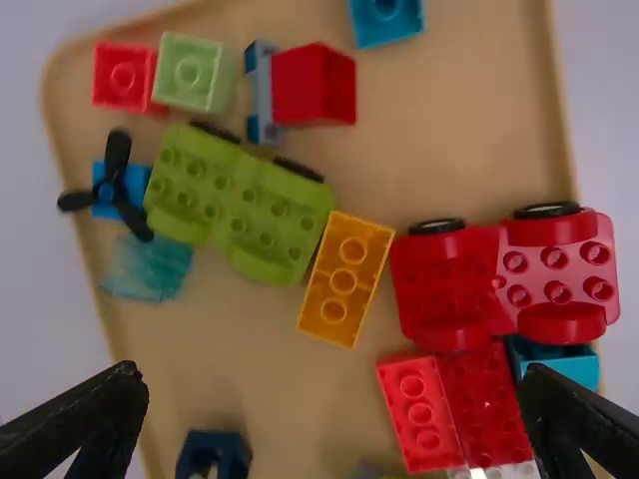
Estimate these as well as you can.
**Question:** Should you shift left or right to be lined up with the tan tray at (251, 344)?
A: left
B: right
**Answer:** A

**Question:** how far ahead of the gripper tips is the tan tray at (251, 344) along its axis
A: 4.1 cm
B: 6.9 cm
C: 11.4 cm
D: 18.9 cm
**Answer:** C

